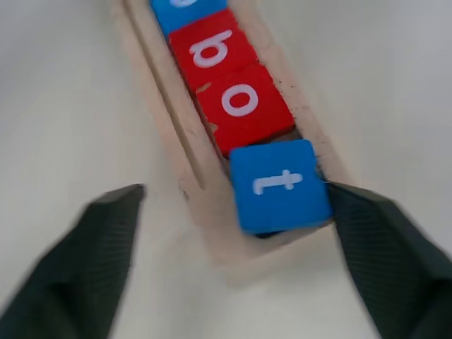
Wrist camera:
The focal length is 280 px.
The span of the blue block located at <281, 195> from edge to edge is 3.0 cm.
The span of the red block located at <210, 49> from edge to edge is 3.0 cm.
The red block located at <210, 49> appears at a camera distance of 11.7 cm.
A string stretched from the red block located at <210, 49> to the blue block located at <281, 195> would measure 6.9 cm.
